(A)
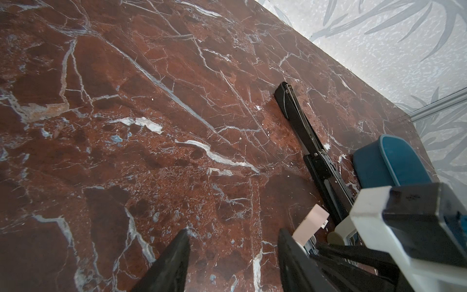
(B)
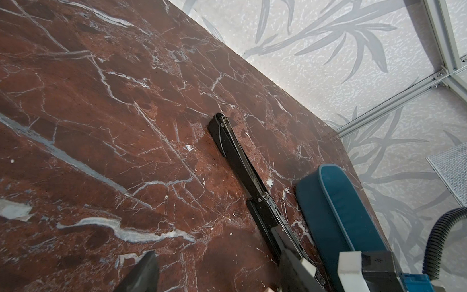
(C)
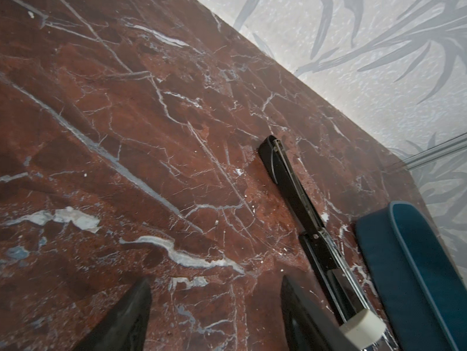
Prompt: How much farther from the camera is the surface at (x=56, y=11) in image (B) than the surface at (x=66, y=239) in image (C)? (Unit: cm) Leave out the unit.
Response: 9.6

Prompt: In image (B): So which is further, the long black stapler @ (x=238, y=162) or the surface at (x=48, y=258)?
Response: long black stapler @ (x=238, y=162)

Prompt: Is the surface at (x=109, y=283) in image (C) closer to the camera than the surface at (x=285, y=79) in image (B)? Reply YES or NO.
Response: YES

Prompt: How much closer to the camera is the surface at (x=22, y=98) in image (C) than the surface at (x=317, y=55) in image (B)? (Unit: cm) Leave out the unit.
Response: 49.3

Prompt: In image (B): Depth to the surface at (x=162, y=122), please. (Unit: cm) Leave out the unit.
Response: 26.1

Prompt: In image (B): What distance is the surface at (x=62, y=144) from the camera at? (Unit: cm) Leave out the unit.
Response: 16.9

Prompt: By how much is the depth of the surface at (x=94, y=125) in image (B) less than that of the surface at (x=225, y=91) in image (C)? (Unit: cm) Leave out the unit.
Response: 13.4

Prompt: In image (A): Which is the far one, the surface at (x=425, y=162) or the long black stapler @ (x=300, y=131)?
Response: surface at (x=425, y=162)

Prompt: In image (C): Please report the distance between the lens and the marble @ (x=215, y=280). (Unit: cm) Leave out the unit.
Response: 18.9

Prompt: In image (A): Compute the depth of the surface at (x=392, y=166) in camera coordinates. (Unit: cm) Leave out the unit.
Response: 40.4

